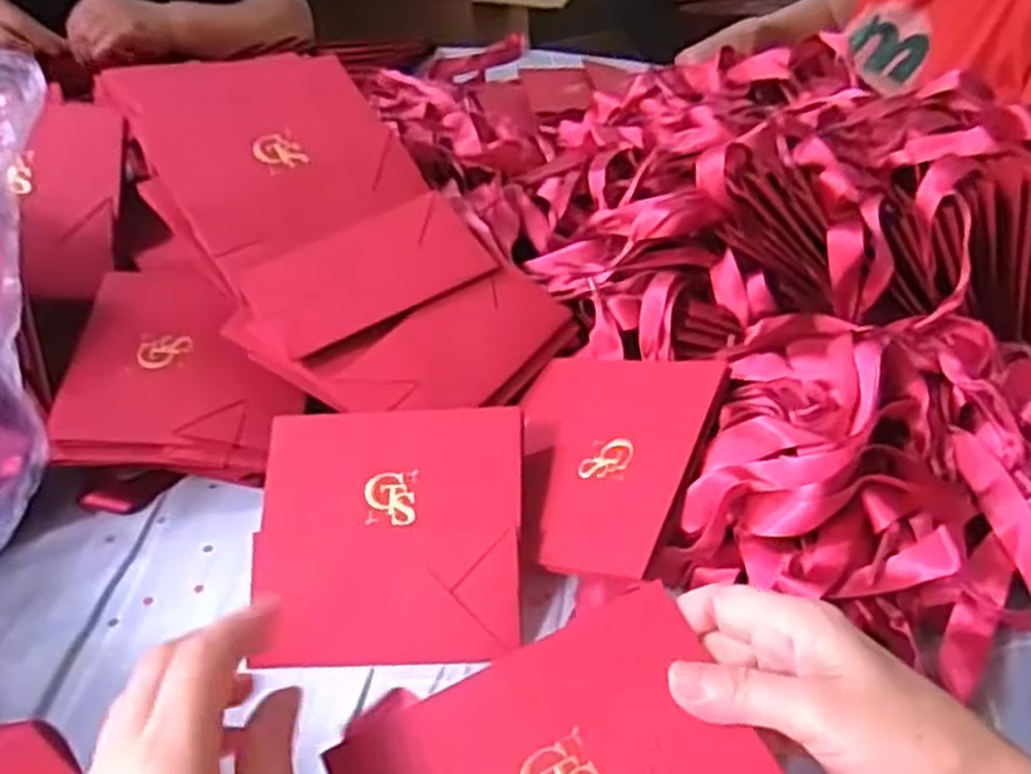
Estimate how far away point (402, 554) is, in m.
0.456
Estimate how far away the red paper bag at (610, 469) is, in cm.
49.0
